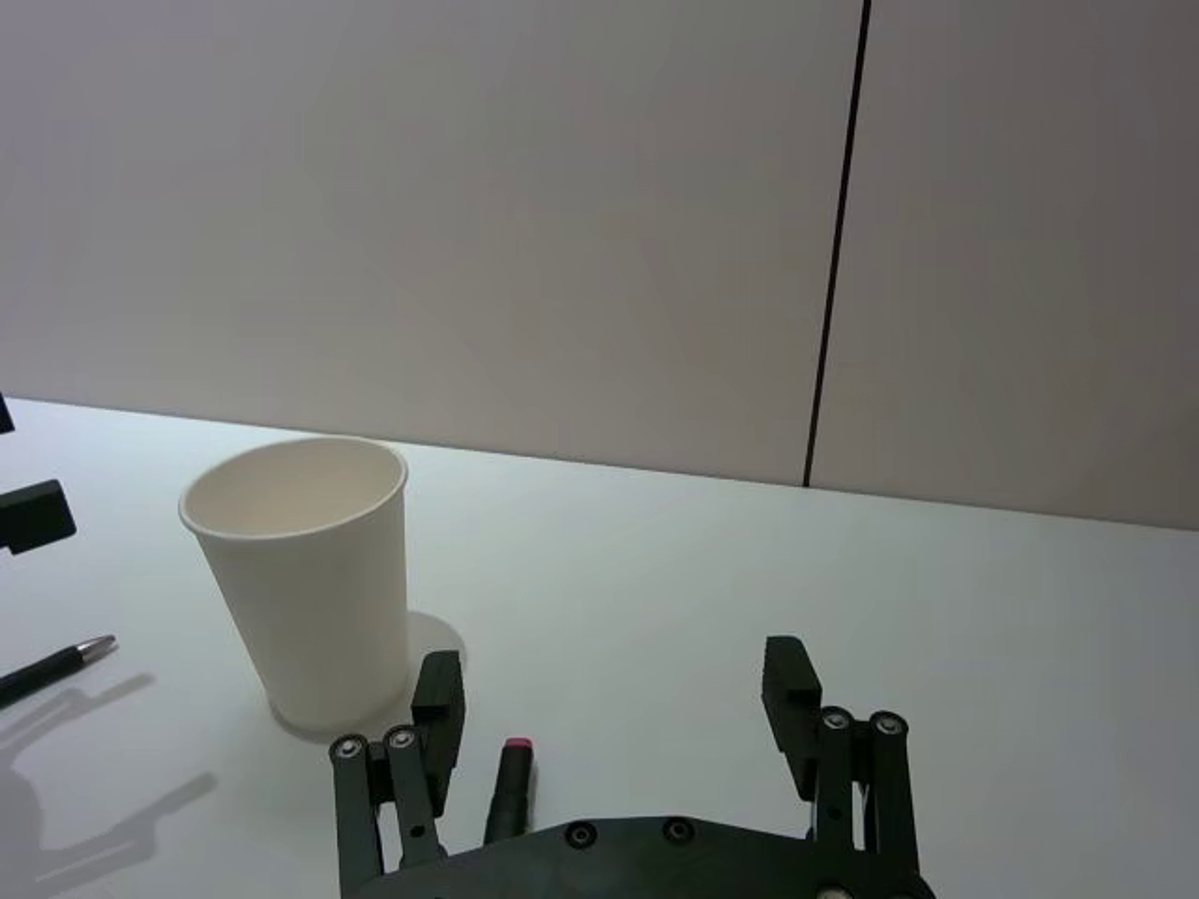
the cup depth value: 278mm
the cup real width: 74mm
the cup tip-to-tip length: 131mm
